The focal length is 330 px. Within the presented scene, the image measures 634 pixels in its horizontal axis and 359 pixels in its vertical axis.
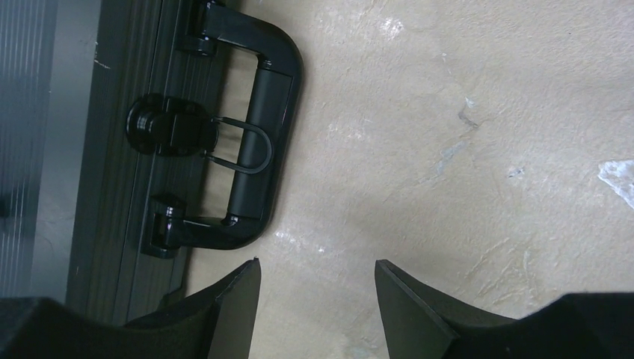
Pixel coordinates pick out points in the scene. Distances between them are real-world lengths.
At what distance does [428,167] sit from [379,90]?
5.1 cm

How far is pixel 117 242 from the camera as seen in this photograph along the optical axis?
17.9 cm

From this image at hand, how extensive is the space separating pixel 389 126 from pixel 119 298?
7.41 inches

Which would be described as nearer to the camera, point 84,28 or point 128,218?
point 84,28

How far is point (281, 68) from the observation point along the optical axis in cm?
18.5

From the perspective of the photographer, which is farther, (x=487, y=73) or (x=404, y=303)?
(x=487, y=73)

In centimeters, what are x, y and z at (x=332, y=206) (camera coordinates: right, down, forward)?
(0.6, 1.4, 19.9)

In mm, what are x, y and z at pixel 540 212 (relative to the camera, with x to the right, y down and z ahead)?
(106, 14, 157)

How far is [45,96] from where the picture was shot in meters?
0.14

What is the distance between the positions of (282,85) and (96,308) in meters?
0.16

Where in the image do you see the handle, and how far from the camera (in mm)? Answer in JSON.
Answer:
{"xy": [257, 120], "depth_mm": 190}

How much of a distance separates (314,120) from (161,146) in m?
0.09

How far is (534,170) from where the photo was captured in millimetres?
156

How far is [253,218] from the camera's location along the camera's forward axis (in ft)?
0.67

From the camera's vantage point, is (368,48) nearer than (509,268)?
No

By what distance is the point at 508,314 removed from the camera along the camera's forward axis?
0.542 feet

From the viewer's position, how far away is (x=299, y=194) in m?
0.21

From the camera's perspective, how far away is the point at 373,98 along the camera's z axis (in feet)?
0.61
